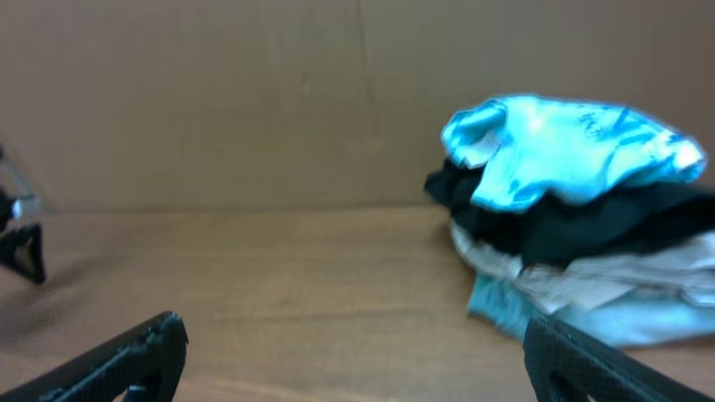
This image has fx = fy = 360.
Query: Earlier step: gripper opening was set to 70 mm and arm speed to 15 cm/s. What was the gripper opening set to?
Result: The gripper opening was set to 70 mm.
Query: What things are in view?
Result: Fabric pile, wooden surface, brown wall, gripper fingers, dark object at left
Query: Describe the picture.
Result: A stack of cloth items sits at the right of a wooden surface in front of a plain brown wall, with two dark gripper fingers at the bottom and part of a dark object at the left edge.
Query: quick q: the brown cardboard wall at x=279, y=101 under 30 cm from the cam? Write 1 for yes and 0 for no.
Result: 0
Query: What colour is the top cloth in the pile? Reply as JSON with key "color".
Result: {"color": "blue"}
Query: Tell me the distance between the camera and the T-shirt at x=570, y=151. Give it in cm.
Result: 33.7
